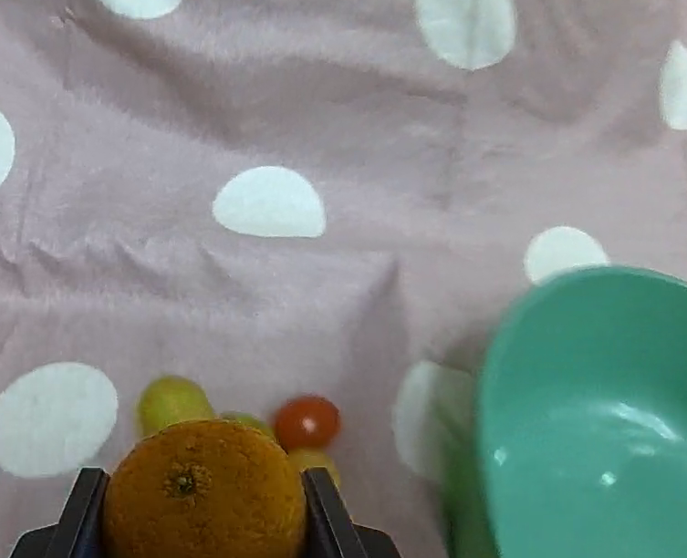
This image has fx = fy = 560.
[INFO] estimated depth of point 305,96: 33.0 centimeters.
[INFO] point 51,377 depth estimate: 25.6 centimeters.
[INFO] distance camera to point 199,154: 34.1 centimeters.
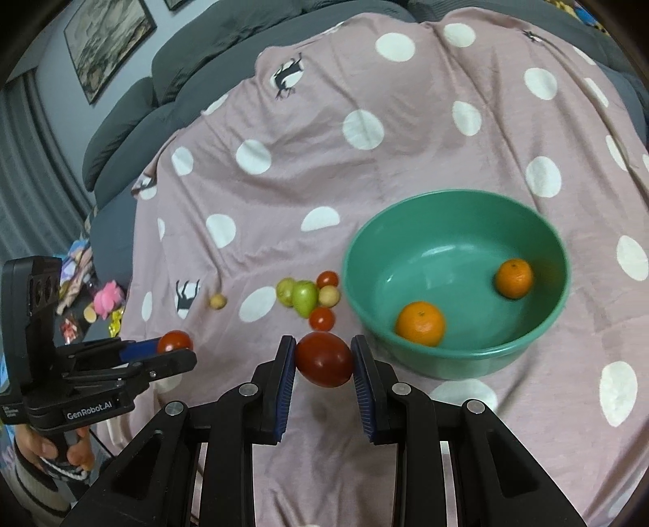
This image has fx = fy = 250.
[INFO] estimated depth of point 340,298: 29.2 centimeters.
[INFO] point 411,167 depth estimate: 37.8 centimeters.
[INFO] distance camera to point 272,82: 34.8 centimeters.
